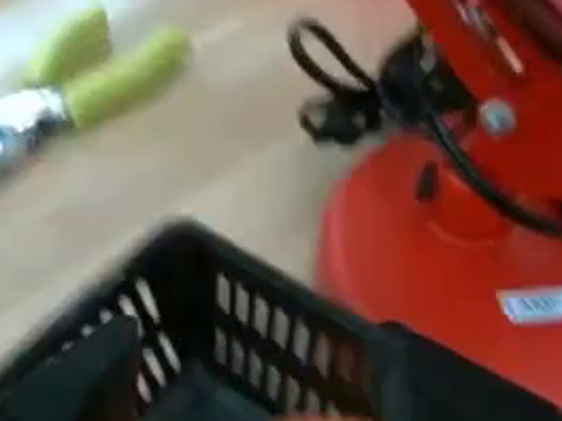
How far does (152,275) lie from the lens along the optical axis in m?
0.203

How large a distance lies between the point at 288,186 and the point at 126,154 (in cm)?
7.7

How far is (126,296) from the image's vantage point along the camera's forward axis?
20.2 centimetres

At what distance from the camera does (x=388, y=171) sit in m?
0.256

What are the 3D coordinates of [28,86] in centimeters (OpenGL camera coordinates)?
(-13.0, 6.4, -34.3)

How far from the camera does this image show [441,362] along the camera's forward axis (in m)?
0.091

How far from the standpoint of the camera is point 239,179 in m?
0.299

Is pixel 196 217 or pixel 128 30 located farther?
pixel 128 30

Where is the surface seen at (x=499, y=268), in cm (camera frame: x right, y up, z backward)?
(6.7, -1.9, -22.6)

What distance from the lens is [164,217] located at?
0.933 ft

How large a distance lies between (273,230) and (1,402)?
20.9cm

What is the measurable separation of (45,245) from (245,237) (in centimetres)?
8.2

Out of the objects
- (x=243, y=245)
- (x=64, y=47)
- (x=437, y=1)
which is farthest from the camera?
(x=64, y=47)

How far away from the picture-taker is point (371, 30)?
378mm

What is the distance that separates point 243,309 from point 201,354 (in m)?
0.032

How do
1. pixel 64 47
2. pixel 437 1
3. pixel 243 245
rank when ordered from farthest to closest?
pixel 64 47, pixel 243 245, pixel 437 1

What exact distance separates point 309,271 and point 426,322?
59 millimetres

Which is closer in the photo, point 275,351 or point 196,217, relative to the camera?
point 275,351

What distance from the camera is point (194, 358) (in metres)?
0.226

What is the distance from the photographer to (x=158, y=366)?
0.219 meters

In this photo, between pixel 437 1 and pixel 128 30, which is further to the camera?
pixel 128 30

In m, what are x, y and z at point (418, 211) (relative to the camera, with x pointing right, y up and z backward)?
(0.045, -0.001, -0.242)

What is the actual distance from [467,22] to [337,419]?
113mm
